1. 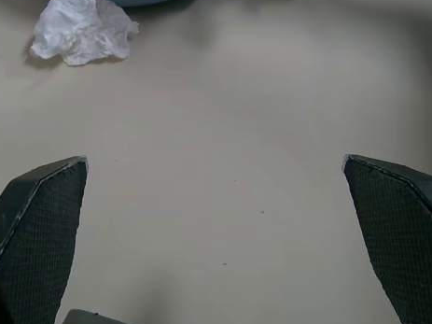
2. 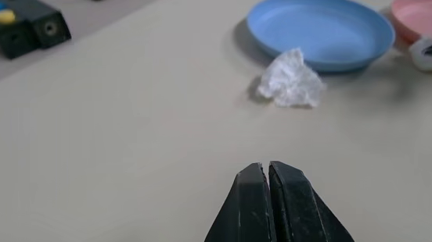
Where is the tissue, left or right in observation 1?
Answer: Left
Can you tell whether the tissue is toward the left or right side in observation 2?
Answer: Right
